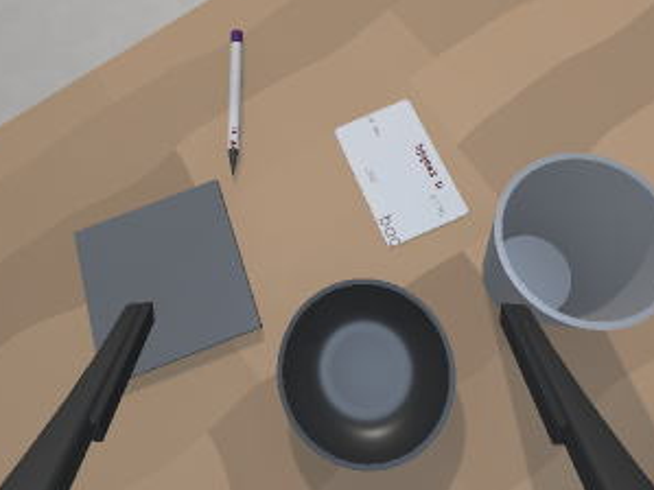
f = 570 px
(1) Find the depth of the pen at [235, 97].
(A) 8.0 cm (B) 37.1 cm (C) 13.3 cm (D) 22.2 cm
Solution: B
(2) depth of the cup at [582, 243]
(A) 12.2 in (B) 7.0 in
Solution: A
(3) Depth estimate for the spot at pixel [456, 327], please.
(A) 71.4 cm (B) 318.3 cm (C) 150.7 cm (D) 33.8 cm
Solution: D
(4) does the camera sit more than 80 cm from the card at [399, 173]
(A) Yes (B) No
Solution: B
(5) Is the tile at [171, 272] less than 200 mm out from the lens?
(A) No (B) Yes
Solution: A
